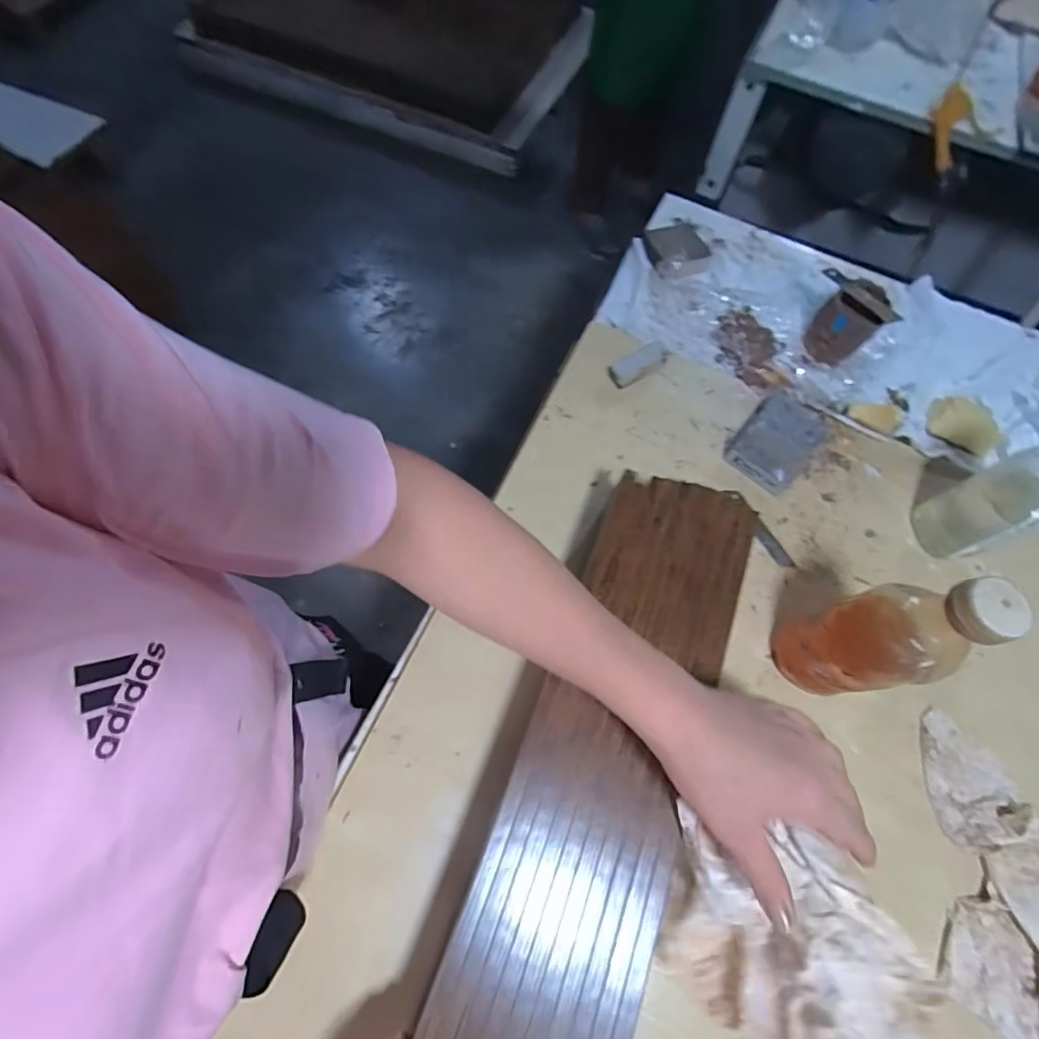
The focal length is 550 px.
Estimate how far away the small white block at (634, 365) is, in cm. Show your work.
Edge pixels: (611, 380), (665, 348)
True size ≈ 7.3 cm
Apparent size = √((665 - 611)² + (380 - 348)²) = 63 px
Depth = focal length × true size / apparent size = 550 × 7.3 / 63 = 63.7 cm
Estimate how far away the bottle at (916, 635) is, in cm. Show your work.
Edge pixels: (770, 654), (1031, 616)
True size ≈ 20.3 cm
Apparent size = √((1031 - 770)² + (654 - 616)²) = 264 px
Depth = focal length × true size / apparent size = 550 × 20.3 / 264 = 42.3 cm
